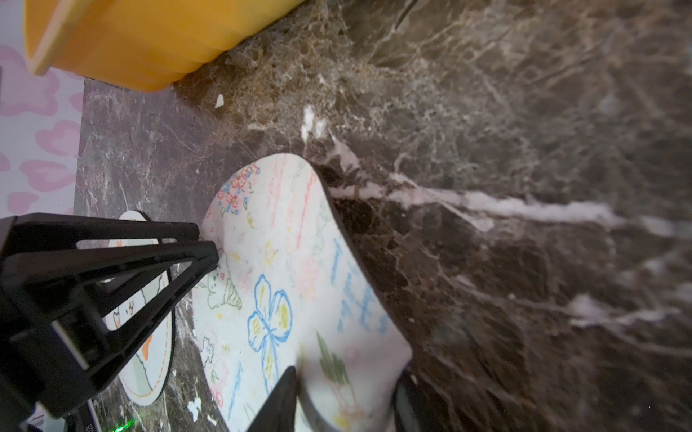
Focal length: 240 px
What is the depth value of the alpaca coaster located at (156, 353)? 0.214 meters, roughly.
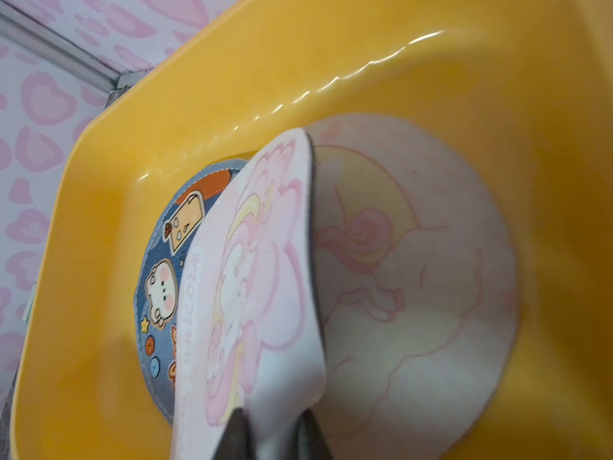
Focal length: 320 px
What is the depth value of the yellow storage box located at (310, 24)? 0.168 meters, roughly.
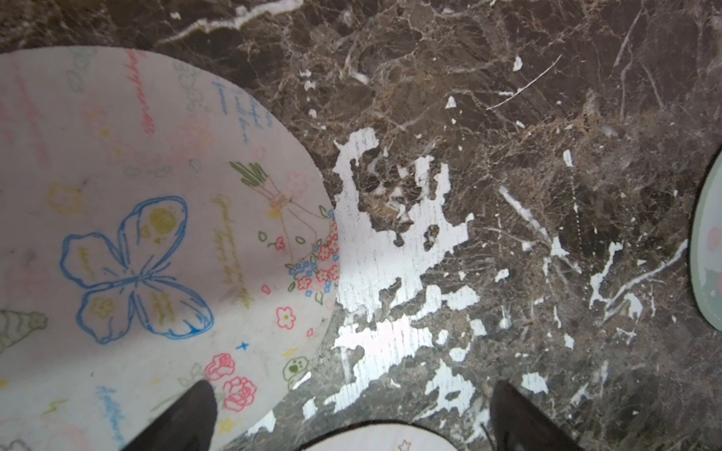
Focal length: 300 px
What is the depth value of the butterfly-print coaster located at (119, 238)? 0.119 meters, roughly.
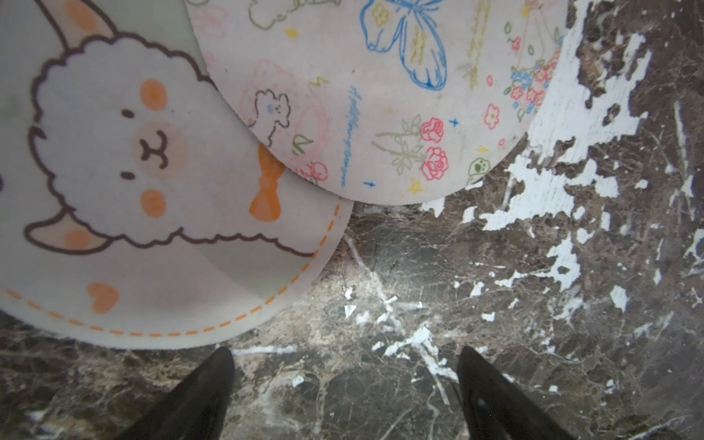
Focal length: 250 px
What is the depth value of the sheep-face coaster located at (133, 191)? 0.103 meters, roughly.
